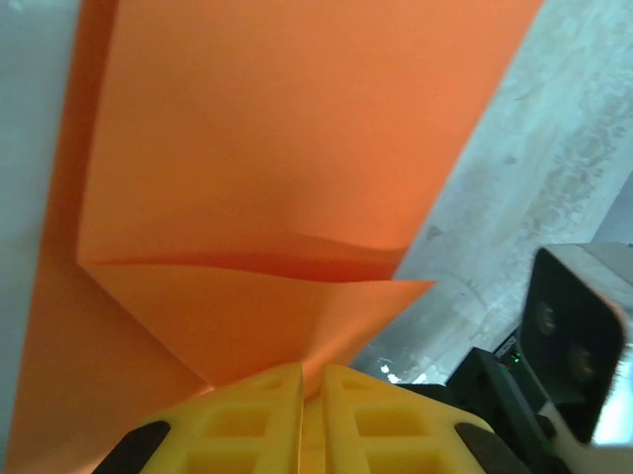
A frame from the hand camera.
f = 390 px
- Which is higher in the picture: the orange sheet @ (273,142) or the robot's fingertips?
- the orange sheet @ (273,142)
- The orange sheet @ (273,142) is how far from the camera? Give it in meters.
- 0.069m
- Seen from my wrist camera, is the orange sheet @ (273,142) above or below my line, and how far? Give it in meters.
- 0.057m up
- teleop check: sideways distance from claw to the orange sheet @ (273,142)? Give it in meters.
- 0.007m left
